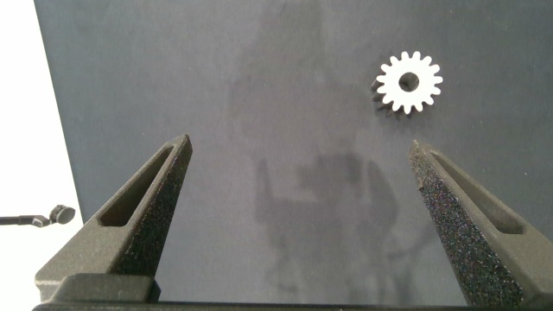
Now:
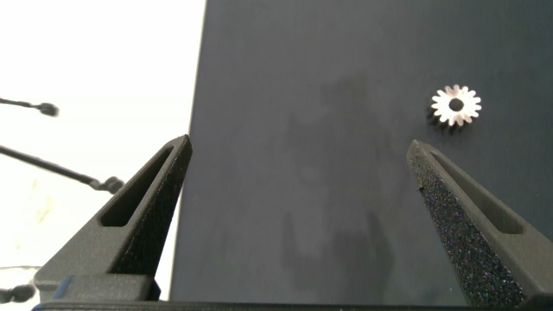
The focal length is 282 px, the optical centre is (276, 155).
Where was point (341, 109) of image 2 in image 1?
[262, 112]
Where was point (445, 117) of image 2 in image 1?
[399, 103]
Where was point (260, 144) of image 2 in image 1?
hidden
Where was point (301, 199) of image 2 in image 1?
[242, 244]
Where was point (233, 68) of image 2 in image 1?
[105, 85]
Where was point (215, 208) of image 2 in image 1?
hidden
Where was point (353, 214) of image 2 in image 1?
[310, 247]
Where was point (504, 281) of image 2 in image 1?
on the gripper
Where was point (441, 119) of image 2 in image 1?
[395, 106]
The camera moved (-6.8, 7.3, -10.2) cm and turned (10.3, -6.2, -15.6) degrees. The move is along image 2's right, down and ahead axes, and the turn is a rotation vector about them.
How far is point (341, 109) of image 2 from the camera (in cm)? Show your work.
In image 1: (262, 112)
Lens distortion: small
Corrected for the turn = (262, 112) rotated by (-10.3, 6.2, 15.6) degrees = (297, 164)
Parallax in y = 164 - 109 = 55 px
Pixels from centre = 164 - 155 = 9 px
Depth = (focal length * move down - pixels from centre * move ahead) / parallax = (282 * 7.3 - 9 * (-10.2)) / 55 = (2058.6 - (-91.8)) / 55 = 2150.4 / 55 = 39.1 cm
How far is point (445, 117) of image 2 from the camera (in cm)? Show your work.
In image 1: (399, 103)
Lens distortion: small
Corrected for the turn = (399, 103) rotated by (-10.3, 6.2, 15.6) degrees = (439, 193)
Parallax in y = 193 - 117 = 76 px
Pixels from centre = 193 - 155 = 38 px
Depth = (focal length * move down - pixels from centre * move ahead) / parallax = (282 * 7.3 - 38 * (-10.2)) / 76 = (2058.6 - (-387.6)) / 76 = 2446.2 / 76 = 32.2 cm
